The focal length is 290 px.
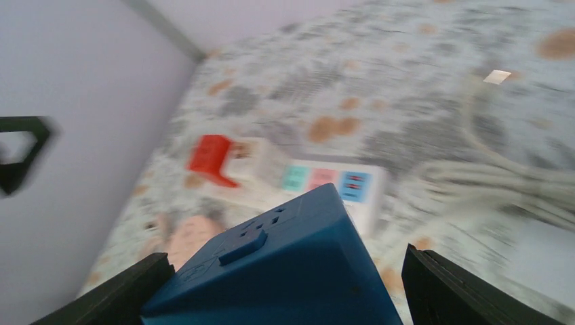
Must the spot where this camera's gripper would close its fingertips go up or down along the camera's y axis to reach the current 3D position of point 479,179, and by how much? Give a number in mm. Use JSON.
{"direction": "up", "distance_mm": 21}

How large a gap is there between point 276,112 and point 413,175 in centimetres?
27.0

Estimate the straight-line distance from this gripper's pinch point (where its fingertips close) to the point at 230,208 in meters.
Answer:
0.388

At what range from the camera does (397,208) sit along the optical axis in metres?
0.315

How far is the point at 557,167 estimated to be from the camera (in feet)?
0.824

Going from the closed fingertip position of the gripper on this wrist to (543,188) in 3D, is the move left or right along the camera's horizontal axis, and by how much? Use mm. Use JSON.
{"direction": "right", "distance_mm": 194}

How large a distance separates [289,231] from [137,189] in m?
0.701

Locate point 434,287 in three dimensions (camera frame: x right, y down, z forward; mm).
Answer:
(40, 34, 79)

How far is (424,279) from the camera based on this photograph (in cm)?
8.5

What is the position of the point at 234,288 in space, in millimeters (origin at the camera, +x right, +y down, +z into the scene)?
(-13, 29, 68)

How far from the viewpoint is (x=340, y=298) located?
0.068 m

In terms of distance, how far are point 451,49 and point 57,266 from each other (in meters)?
0.838

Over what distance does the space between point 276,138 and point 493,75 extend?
0.301 metres

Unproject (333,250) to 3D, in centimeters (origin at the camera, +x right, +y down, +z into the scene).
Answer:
(1.0, 1.9, 6.6)

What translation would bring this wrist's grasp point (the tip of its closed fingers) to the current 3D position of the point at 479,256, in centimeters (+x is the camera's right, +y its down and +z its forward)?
(16.6, 4.7, 15.9)

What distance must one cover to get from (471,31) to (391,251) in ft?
0.957

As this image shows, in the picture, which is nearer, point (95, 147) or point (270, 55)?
point (270, 55)

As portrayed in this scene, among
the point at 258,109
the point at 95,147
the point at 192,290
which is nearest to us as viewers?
the point at 192,290

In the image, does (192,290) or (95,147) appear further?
(95,147)

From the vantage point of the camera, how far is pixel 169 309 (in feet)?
0.234

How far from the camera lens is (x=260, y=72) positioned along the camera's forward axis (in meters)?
0.602

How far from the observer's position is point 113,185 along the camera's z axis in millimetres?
699

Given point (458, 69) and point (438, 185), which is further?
point (458, 69)

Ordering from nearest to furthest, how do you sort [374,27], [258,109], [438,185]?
[438,185]
[374,27]
[258,109]

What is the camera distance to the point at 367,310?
69 millimetres

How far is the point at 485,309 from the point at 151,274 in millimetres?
85

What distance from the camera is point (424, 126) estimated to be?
340 mm
